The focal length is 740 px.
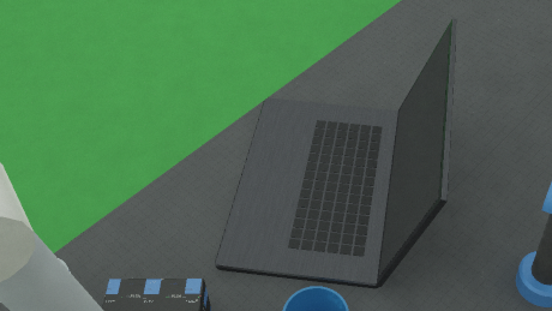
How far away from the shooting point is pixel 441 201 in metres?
0.867

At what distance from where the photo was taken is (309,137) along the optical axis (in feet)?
4.022

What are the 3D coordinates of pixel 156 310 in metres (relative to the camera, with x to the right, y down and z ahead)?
(-0.148, 0.195, 0.953)

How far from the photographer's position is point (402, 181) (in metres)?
1.068

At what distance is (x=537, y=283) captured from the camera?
982 mm

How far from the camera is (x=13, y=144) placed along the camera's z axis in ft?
8.360

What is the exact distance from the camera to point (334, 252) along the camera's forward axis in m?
1.068

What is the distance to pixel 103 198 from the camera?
7.760 feet

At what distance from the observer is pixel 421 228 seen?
91.3 centimetres

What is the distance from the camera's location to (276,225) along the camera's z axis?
3.640 ft
